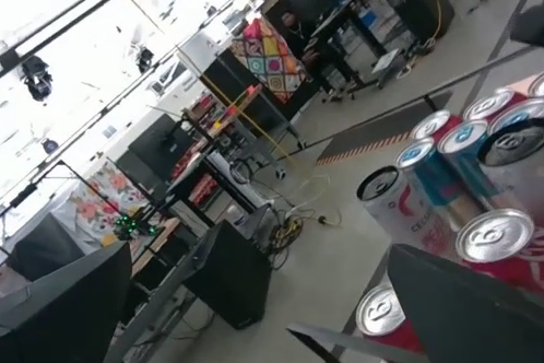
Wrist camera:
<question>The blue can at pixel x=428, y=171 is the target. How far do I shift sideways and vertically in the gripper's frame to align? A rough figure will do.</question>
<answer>It's 0.22 m to the right and 0.06 m down.</answer>
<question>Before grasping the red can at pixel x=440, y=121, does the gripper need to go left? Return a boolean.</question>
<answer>false</answer>
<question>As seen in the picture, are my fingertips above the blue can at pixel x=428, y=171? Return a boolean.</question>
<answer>False.</answer>
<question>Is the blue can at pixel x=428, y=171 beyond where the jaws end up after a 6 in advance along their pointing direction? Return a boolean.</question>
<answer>true</answer>
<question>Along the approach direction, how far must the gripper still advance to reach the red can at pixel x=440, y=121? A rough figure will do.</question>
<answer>About 0.36 m.</answer>
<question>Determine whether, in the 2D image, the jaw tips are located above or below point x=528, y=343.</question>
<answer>The jaw tips appear above point x=528, y=343 in the 2D image.</answer>
